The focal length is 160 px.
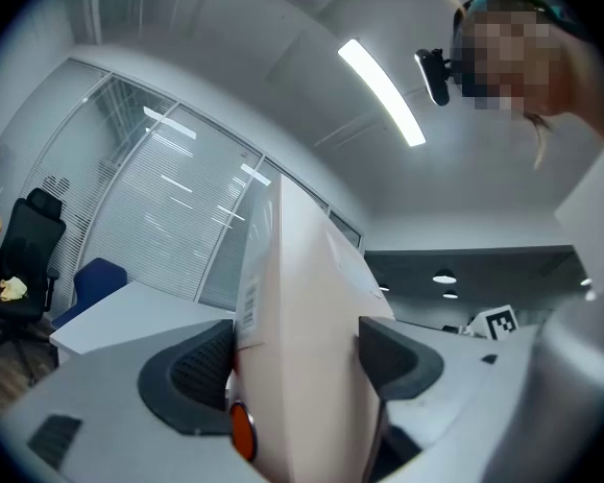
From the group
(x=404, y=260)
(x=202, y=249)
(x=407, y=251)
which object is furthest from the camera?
(x=404, y=260)

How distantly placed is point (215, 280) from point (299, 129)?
6.875 feet

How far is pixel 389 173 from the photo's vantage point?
101.18 inches

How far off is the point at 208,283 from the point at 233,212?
0.68 m

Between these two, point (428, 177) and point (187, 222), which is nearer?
point (187, 222)

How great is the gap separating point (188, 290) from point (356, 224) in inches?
94.10

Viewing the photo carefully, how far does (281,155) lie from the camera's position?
1680 millimetres

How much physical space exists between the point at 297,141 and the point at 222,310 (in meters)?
2.12

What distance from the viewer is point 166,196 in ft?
3.32

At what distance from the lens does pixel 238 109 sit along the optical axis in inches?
53.09

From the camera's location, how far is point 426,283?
3559 mm

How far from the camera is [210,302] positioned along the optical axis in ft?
3.96

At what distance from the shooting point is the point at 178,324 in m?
0.65

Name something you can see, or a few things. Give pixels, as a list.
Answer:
- box [310,360]

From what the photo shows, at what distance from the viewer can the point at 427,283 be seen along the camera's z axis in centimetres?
353.2

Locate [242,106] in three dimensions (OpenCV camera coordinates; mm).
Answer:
(-661, -1537, 1377)

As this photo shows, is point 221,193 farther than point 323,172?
No

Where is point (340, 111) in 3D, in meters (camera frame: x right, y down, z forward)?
(0.574, -1.877, 1.841)
